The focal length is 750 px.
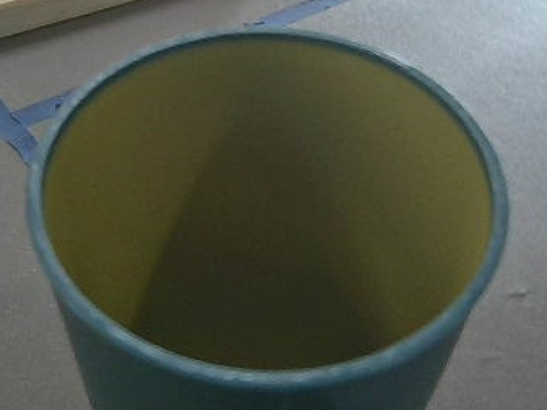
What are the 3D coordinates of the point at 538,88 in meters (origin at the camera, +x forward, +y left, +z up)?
(0.361, -0.123, 0.055)

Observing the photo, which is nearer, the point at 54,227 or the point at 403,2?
the point at 54,227

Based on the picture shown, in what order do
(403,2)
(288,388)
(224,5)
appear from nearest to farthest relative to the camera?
1. (288,388)
2. (224,5)
3. (403,2)

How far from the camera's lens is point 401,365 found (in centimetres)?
11.6

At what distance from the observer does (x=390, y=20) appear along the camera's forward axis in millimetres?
377

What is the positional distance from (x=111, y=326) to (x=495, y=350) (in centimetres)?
16.9

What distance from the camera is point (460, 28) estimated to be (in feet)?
1.262

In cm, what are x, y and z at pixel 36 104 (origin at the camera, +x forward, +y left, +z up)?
(28.4, 9.1, 3.9)

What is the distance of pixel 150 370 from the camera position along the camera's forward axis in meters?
0.113

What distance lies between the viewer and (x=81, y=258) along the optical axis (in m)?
0.158

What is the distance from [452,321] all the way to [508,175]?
8.10 inches

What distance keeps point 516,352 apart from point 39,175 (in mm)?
177

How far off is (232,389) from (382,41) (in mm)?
279

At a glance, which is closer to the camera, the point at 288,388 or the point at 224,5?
the point at 288,388

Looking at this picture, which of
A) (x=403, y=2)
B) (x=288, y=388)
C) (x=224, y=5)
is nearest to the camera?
(x=288, y=388)

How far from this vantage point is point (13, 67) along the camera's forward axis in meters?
0.295

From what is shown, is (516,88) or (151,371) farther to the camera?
(516,88)

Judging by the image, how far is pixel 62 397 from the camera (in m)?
0.207

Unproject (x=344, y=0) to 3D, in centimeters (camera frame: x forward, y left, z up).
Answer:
(38.1, -3.6, 10.4)

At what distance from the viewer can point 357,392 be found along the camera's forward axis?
0.116m

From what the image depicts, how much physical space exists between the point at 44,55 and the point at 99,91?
0.575ft

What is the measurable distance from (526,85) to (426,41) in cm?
5.1

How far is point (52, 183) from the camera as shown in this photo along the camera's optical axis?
138 millimetres
